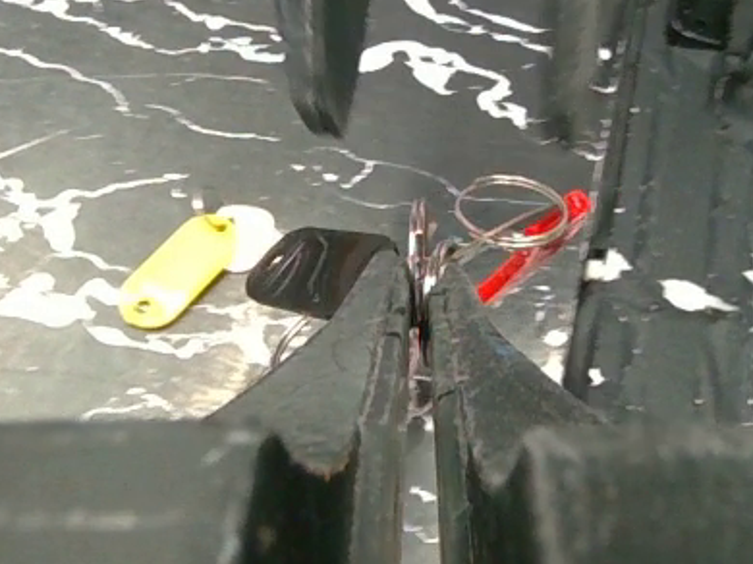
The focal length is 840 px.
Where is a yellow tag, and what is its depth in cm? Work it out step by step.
Pixel: (172, 277)
Endpoints: (127, 323), (230, 220)
Size in the image = √((230 − 127)² + (323 − 220)²) = 146 px
True size ≈ 5.0 cm
Depth = focal length × true size ÷ size in the image = 840 × 5.0 ÷ 146 = 28.8 cm
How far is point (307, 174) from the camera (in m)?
0.329
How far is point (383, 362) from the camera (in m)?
0.093
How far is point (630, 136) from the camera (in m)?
0.363
